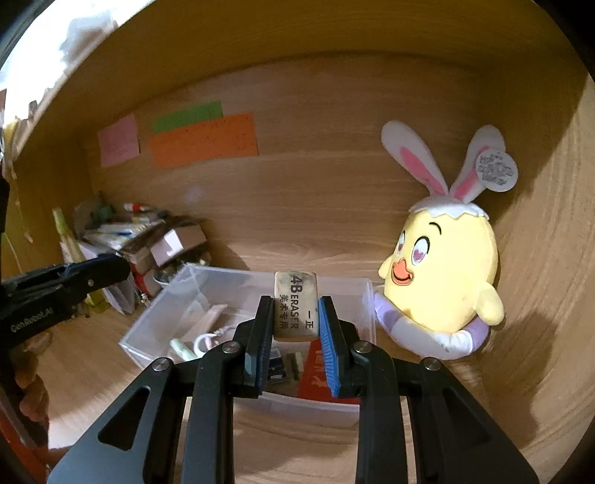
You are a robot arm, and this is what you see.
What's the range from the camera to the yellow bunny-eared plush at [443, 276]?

18.0 cm

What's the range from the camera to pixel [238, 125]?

28.6 cm

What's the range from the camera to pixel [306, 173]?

30.4 cm

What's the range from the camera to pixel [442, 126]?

22.2 cm

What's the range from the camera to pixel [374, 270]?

35.4 cm

